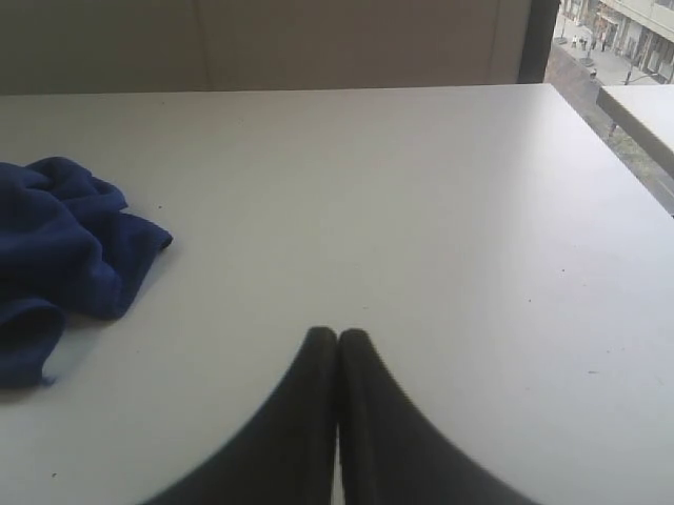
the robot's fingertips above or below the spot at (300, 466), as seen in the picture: above
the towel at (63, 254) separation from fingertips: 300 mm
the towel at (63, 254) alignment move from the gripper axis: 182 mm to the left / 68 mm down
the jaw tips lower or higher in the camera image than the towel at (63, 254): lower
